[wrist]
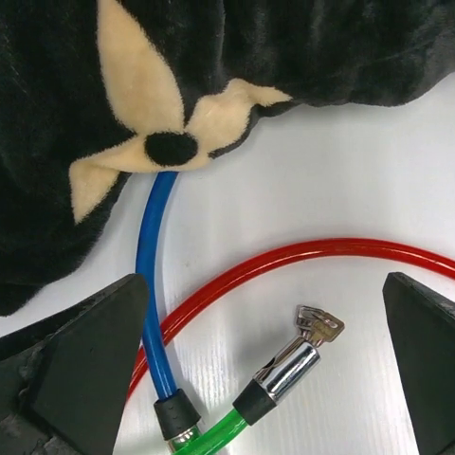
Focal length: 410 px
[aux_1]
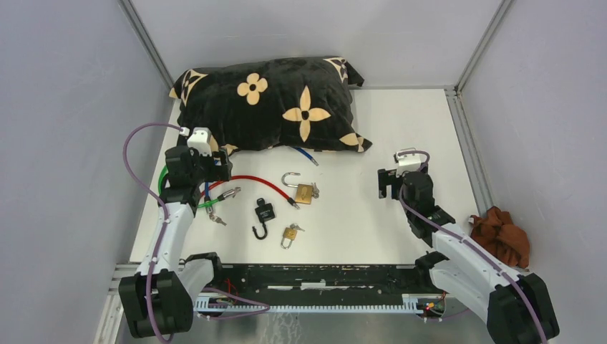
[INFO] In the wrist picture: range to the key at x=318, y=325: 26.3 cm
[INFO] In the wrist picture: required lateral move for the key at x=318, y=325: Right
